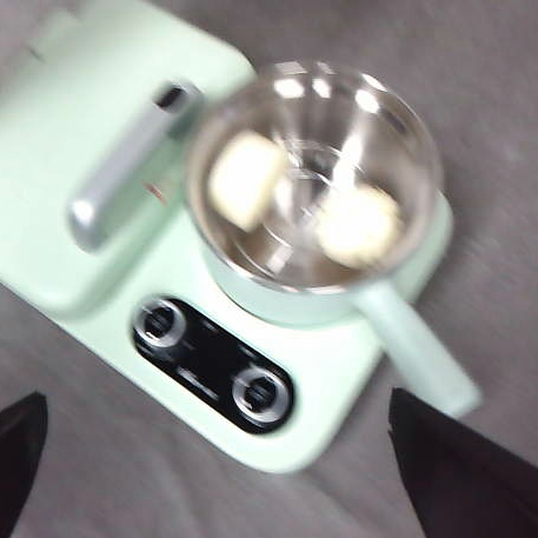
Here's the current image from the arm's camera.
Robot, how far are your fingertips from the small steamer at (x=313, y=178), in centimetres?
28.0 centimetres
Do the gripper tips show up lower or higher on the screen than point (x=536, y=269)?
lower
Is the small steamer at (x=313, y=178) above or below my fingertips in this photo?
above
